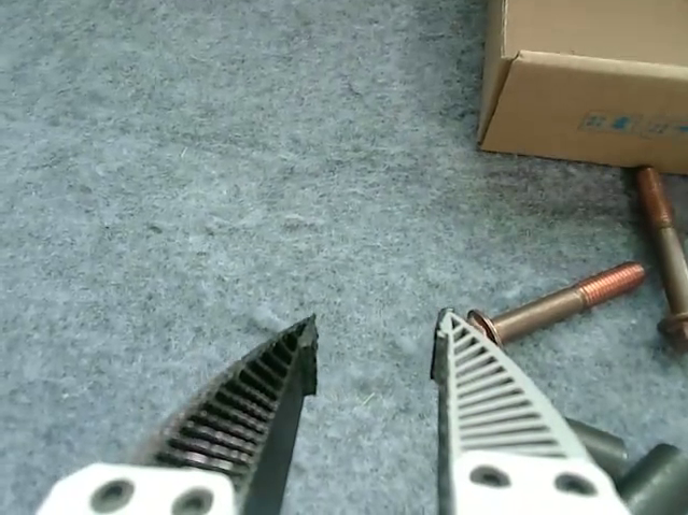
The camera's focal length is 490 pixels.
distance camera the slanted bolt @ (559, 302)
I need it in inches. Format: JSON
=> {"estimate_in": 6.9}
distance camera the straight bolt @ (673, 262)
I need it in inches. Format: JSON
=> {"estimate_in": 7.0}
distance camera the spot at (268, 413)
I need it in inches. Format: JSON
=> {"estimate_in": 3.8}
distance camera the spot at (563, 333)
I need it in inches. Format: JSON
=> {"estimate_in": 7.0}
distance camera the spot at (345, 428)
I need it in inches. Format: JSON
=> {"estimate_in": 6.7}
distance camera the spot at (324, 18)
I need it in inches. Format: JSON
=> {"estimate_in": 9.9}
